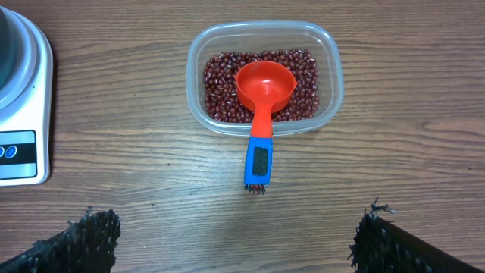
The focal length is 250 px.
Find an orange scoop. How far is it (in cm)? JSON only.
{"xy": [265, 79], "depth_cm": 29.4}
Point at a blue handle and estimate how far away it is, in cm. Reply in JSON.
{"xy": [258, 155], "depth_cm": 21.9}
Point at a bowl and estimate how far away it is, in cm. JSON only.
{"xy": [253, 37], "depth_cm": 27.1}
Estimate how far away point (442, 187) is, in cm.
30.9
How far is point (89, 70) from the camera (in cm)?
32.1
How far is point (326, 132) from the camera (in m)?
0.317
